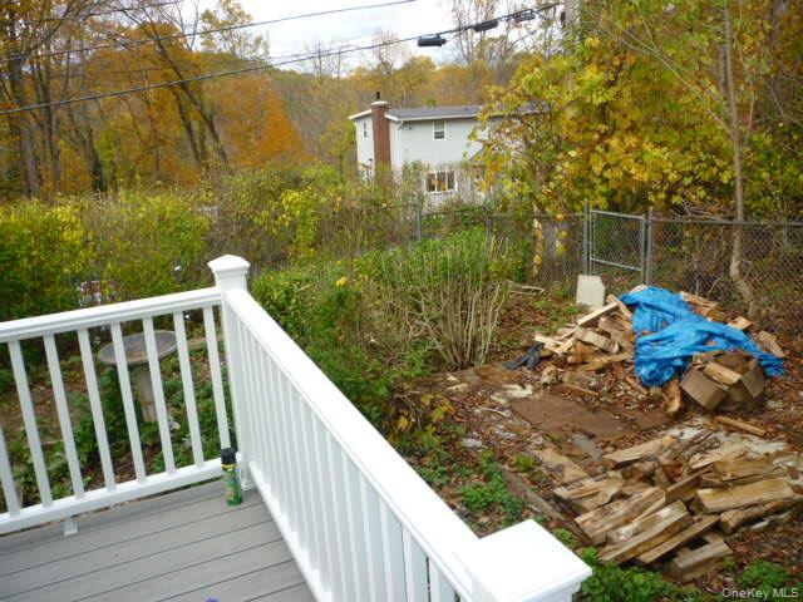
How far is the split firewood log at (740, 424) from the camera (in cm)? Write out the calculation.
Opposite edges: (715, 416), (766, 434)
Actual span ≈ 37.7 cm
Span in pixels = √((766 - 715)² + (434 - 416)²) = 54 px
Focal length ≈ 670 px
Distance = focal length × actual span / span in pixels = 670 × 37.7 / 54 = 467.8 cm
